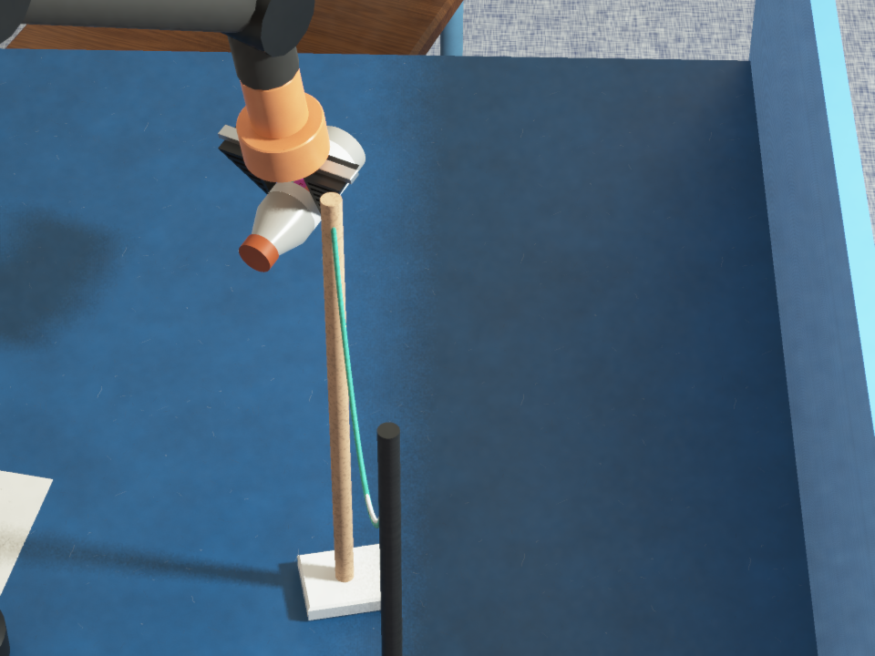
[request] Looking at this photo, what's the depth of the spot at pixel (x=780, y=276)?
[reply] 2.15 metres
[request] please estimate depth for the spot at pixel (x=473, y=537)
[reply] 1.97 metres
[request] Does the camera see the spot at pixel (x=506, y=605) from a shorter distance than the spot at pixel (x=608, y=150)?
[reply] Yes
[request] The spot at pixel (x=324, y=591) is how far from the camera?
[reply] 1.91 metres
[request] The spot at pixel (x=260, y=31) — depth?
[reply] 1.80 metres
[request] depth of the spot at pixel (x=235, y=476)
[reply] 2.02 metres
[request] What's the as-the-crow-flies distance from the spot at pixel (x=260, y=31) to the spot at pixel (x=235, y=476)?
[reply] 0.40 metres
